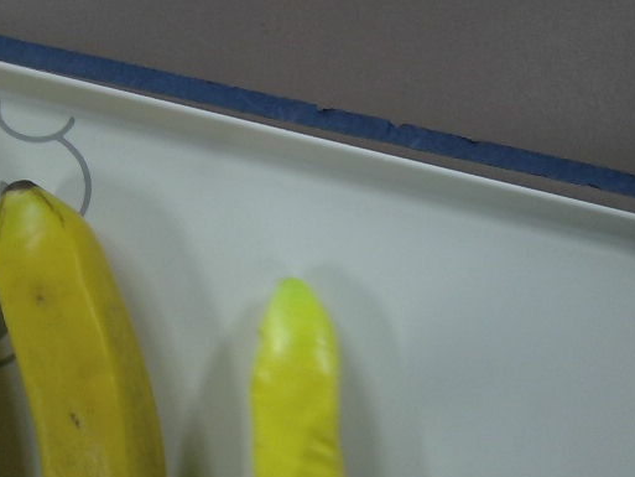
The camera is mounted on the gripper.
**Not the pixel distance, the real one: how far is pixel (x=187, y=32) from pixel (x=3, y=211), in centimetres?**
10.1 cm

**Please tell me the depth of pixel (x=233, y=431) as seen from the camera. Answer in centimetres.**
21.0 cm

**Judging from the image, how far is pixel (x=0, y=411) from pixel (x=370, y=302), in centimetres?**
13.9 cm

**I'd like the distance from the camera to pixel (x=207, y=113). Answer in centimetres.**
21.9 cm

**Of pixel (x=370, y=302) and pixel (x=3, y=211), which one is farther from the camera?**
Pixel (x=370, y=302)

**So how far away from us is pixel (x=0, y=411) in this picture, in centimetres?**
20.3 cm

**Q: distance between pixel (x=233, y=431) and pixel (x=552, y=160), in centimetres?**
16.7 cm

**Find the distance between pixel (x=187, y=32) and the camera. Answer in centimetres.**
23.1 cm

